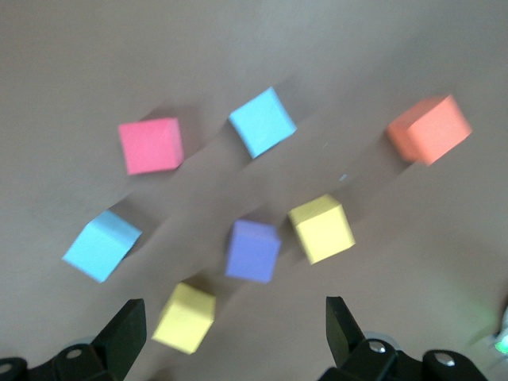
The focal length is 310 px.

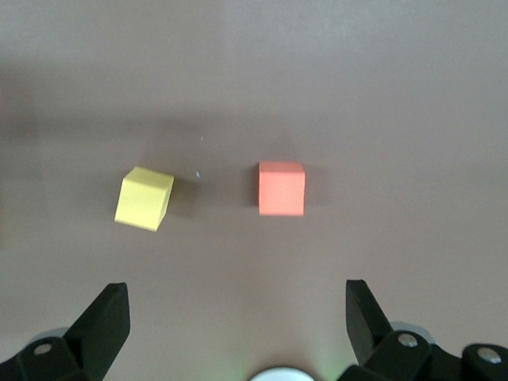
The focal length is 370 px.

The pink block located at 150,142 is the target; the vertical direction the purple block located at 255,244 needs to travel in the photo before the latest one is up.
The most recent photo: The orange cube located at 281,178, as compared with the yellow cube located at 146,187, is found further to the right in the image.
